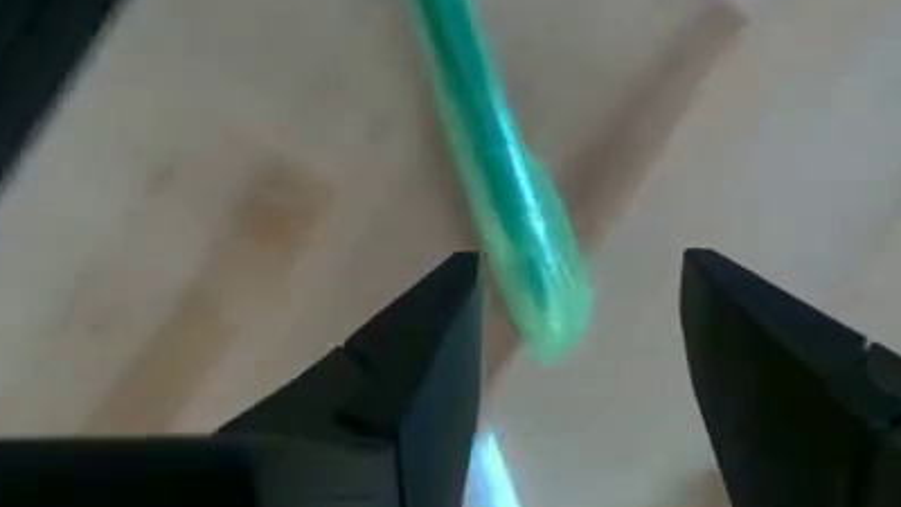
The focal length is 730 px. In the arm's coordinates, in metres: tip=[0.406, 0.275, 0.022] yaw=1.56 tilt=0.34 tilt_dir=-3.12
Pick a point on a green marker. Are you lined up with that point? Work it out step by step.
Green marker: at (519, 212)
Going straight down, the gripper lands at: (580, 254)
Gap right in the image ≈ -0.011 m
Gap up in the image ≈ 0.008 m
Image right, in the arm's axes = (cos(yaw), sin(yaw)) = (cos(1.56), sin(1.56)) = (0.011, 1.000)
Image up, in the arm's axes = (-sin(yaw), cos(yaw)) = (-1.000, 0.011)
Move = gap right × image right + gap up × image up = -0.011 × (0.011, 1.000) + 0.008 × (-1.000, 0.011) = (-0.008, -0.011) m
New position = tip + move = (0.406, 0.275) + (-0.008, -0.011) = (0.398, 0.264) m
Distance to move = √((-0.008)² + (-0.011)²) = 0.014 m
Lined up (within 0.02 m)? 0.014 < 0.02, so yes
